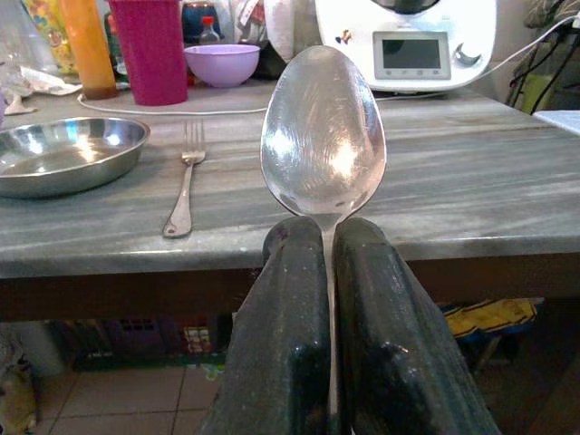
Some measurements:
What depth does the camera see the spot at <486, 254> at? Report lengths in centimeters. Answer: The spot at <486, 254> lies at roughly 25.7 cm from the camera.
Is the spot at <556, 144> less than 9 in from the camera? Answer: No
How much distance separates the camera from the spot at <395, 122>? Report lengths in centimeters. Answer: The camera is separated from the spot at <395, 122> by 48.4 cm.
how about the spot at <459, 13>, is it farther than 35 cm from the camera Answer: Yes
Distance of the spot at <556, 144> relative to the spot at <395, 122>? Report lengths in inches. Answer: The spot at <395, 122> and the spot at <556, 144> are 7.1 in apart.
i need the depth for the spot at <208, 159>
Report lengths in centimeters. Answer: The range from the camera to the spot at <208, 159> is 37.3 cm.
